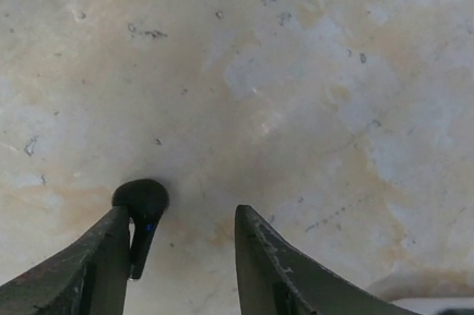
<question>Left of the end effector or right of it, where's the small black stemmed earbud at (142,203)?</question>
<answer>Left</answer>
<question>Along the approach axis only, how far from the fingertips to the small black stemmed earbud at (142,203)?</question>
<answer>About 6 mm</answer>
